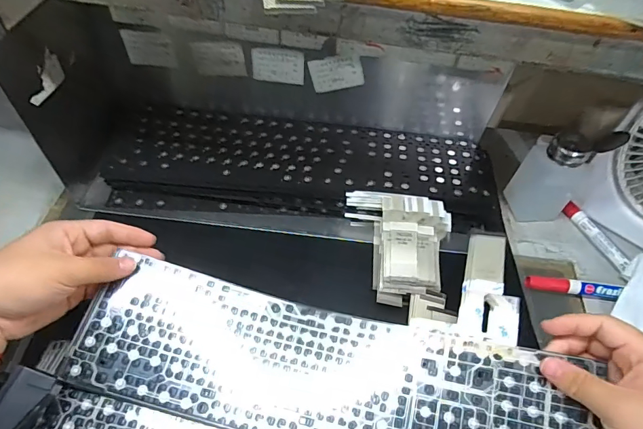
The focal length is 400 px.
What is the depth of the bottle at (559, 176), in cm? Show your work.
Endpoints: (523, 222), (614, 131)
True size ~ 14.6 cm
Apparent size = sqrt((614 - 523)**2 + (222 - 131)**2) = 129 px
Distance from the camera = focal length * true size / apparent size = 400 * 14.6 / 129 = 45.3 cm
